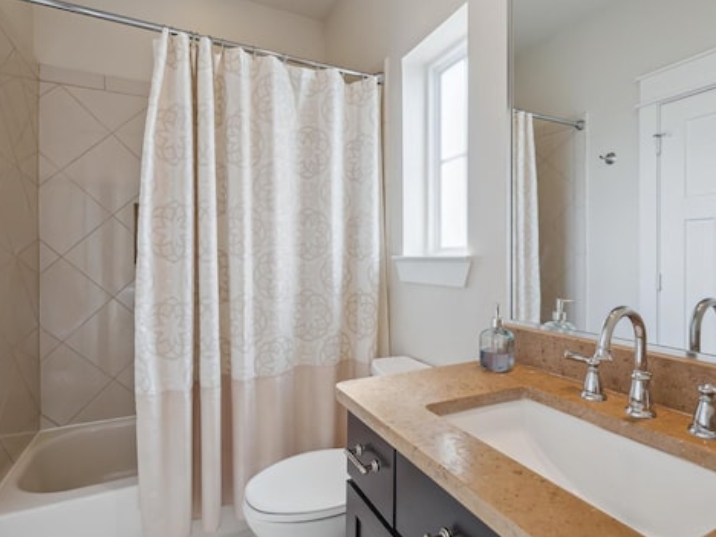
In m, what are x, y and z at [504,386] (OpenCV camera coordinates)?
(0.34, 0.27, 0.90)

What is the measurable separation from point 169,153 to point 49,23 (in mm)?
1191

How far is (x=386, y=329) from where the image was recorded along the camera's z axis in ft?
5.94

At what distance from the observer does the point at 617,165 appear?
892 millimetres

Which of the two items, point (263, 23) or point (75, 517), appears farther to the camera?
point (263, 23)

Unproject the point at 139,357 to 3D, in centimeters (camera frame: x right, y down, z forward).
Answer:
(-75, 31, 141)

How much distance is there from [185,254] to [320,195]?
1.94 ft

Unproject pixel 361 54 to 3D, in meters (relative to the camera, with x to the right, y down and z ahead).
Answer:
(0.02, -1.09, 2.00)

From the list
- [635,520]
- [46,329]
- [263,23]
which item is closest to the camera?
[635,520]

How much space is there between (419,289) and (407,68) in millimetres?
942

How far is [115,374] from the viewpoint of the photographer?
2080 millimetres

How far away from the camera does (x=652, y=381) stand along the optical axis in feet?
2.51

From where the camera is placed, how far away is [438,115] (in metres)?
1.69

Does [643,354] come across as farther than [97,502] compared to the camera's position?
No

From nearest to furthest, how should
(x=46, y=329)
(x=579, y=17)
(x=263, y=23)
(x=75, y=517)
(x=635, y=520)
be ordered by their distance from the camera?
(x=635, y=520) < (x=579, y=17) < (x=75, y=517) < (x=46, y=329) < (x=263, y=23)

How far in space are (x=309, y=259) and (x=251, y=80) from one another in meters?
0.75

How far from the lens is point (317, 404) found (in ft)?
5.74

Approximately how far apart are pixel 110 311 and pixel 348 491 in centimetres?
174

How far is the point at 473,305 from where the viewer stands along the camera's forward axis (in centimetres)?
130

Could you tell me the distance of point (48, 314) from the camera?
197 centimetres

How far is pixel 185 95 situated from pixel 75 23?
3.51ft

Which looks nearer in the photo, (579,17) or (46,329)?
(579,17)

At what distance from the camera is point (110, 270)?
207 cm
